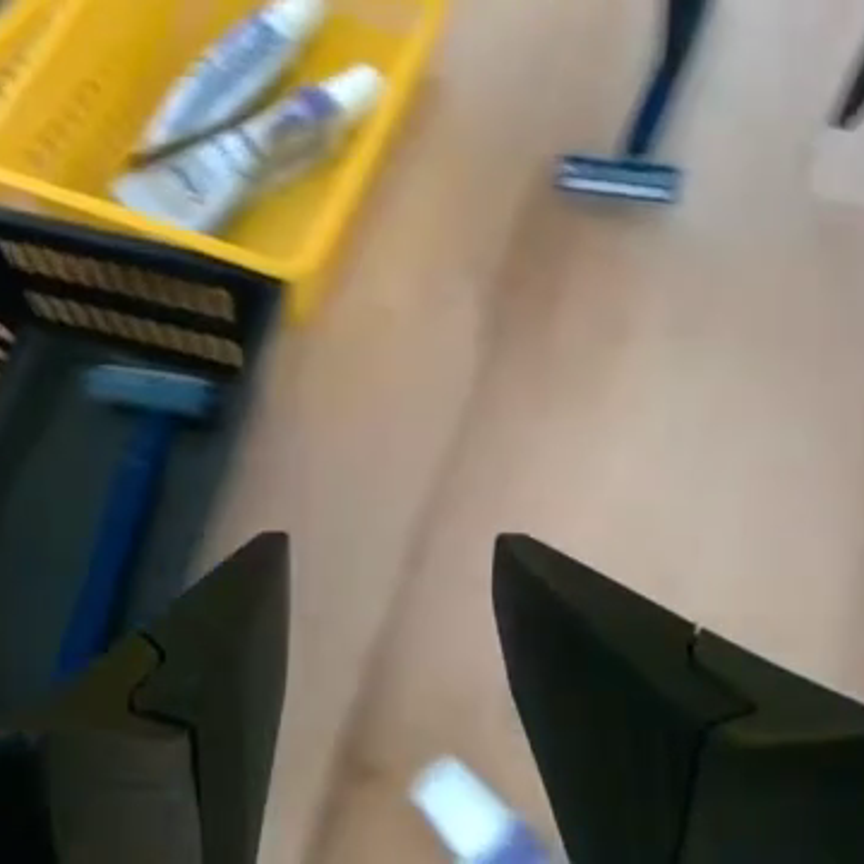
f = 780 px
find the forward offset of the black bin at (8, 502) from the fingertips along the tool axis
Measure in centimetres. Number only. 12.8
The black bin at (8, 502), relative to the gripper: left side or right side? left
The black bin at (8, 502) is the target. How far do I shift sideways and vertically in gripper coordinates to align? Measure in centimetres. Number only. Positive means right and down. -11.1, 4.8
